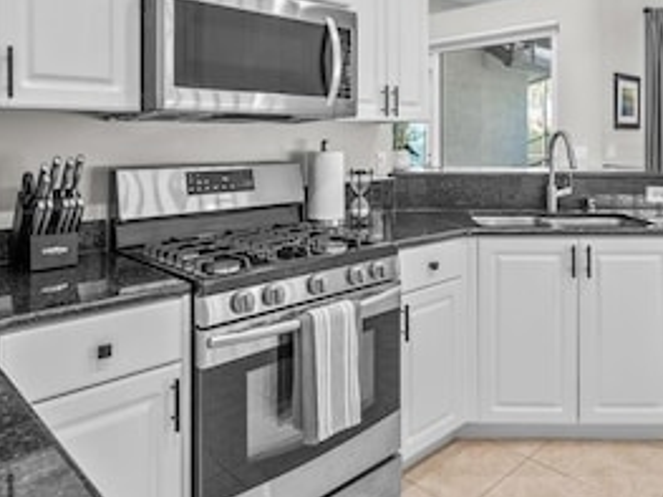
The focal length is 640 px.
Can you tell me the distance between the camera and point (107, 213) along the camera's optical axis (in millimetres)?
2131

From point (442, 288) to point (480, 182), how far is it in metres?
0.87

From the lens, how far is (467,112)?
608 centimetres

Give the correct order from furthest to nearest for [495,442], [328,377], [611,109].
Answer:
[611,109], [495,442], [328,377]

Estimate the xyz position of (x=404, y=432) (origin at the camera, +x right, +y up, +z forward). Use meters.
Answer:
(0.28, -0.64, 2.44)

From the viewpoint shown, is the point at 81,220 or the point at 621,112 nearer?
the point at 81,220

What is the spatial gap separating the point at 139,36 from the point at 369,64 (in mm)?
1042

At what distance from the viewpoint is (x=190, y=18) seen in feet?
6.01

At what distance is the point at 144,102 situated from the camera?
1868 millimetres

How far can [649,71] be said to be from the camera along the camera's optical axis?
524 centimetres

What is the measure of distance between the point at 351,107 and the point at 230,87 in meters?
0.52

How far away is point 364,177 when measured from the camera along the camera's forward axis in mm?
2864

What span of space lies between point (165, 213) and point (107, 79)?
0.53m

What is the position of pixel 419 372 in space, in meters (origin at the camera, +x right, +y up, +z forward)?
(0.34, -0.44, 2.46)

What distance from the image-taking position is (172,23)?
1.79 metres

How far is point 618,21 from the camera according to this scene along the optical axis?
186 inches

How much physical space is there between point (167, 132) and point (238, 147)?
30 centimetres

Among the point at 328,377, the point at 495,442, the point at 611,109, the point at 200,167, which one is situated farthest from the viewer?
the point at 611,109

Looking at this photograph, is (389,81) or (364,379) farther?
(389,81)

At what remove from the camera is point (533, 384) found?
270 cm

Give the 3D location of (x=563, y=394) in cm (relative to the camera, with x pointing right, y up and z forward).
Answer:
(96, -58, 270)

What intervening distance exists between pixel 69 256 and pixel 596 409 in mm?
2111

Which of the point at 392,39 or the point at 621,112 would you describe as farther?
the point at 621,112
